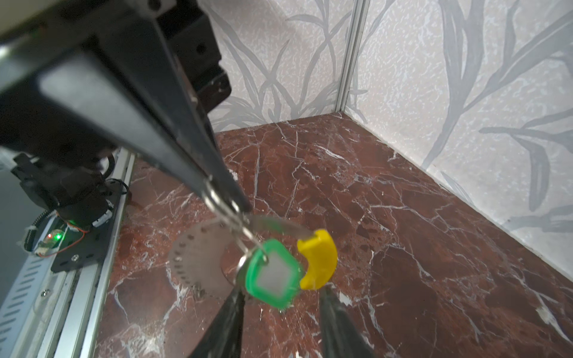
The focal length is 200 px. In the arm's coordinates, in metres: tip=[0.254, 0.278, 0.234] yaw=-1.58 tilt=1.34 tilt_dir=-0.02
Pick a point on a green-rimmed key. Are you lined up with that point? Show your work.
Green-rimmed key: at (274, 275)
Where the gripper would land, going straight down: (276, 295)
Error right in the picture: about -0.002 m
Error up in the picture: about 0.002 m
Picture right, in the arm's axes = (cos(yaw), sin(yaw)) = (cos(-1.58), sin(-1.58)) = (-0.009, -1.000)
Picture up, in the arm's axes = (-sin(yaw), cos(yaw)) = (1.000, -0.009)
Move = error right * picture right + error up * picture up = -0.002 * (-0.009, -1.000) + 0.002 * (1.000, -0.009) = (0.002, 0.002) m
New position = tip + move = (0.254, 0.278) + (0.002, 0.002) = (0.256, 0.280) m
Distance to move = sqrt(0.002^2 + 0.002^2) = 0.003 m
Lined up (within 0.02 m)? 0.003 < 0.02, so yes
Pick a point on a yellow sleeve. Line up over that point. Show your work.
Yellow sleeve: at (321, 261)
Where the gripper would land, going straight down: (276, 295)
Error right in the picture: about 0.023 m
Error up in the picture: about 0.015 m
Picture right, in the arm's axes = (cos(yaw), sin(yaw)) = (cos(-1.58), sin(-1.58)) = (-0.009, -1.000)
Picture up, in the arm's axes = (-sin(yaw), cos(yaw)) = (1.000, -0.009)
Move = error right * picture right + error up * picture up = 0.023 * (-0.009, -1.000) + 0.015 * (1.000, -0.009) = (0.015, -0.023) m
New position = tip + move = (0.254, 0.278) + (0.015, -0.023) = (0.269, 0.255) m
Distance to move = sqrt(0.015^2 + (-0.023)^2) = 0.027 m
Lined up to begin with (within 0.02 m)? 0.027 >= 0.02, so no
